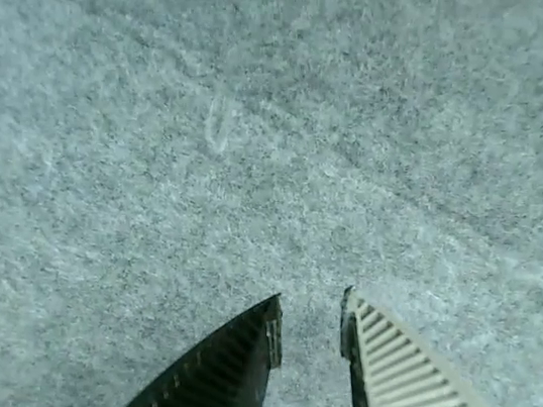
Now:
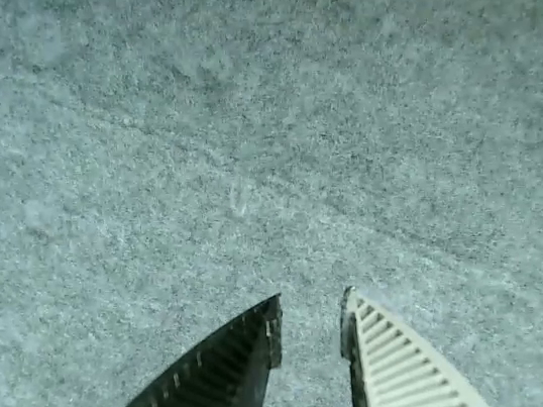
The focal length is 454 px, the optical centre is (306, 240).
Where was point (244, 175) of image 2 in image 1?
[229, 95]
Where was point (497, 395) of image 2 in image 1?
[501, 400]
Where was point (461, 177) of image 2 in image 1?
[518, 139]
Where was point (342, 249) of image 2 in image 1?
[348, 213]
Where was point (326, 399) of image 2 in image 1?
[301, 386]
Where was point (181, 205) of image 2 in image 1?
[135, 126]
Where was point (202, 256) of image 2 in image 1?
[160, 198]
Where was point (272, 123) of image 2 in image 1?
[275, 25]
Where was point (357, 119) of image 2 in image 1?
[396, 37]
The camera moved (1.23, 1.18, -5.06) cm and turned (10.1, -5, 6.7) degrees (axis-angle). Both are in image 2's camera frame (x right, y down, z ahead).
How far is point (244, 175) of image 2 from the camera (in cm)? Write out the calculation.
Match in image 1: (229, 95)
Lens distortion: small
Without the rotation = (229, 95) rotated by (-10.1, 5, -6.7) degrees = (260, 187)
Shift in x = 260 - 244 = 16 px
Pixels from centre = 260 - 306 = -46 px
Depth = (focal length · move right - pixels from centre · move ahead) / shift = (454 · 1.23 - (-46) · (-5.06)) / 16 = (558.42 - 232.76) / 16 = 325.66 / 16 = 20.4 cm
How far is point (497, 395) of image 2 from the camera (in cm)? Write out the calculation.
Match in image 1: (501, 400)
Lens distortion: small
Without the rotation = (501, 400) rotated by (-10.1, 5, -6.7) degrees = (593, 477)
Shift in x = 593 - 497 = 96 px
Pixels from centre = 593 - 306 = 287 px
Depth = (focal length · move right - pixels from centre · move ahead) / shift = (454 · 1.23 - 287 · (-5.06)) / 96 = (558.42 - (-1452.22)) / 96 = 2010.64 / 96 = 20.9 cm
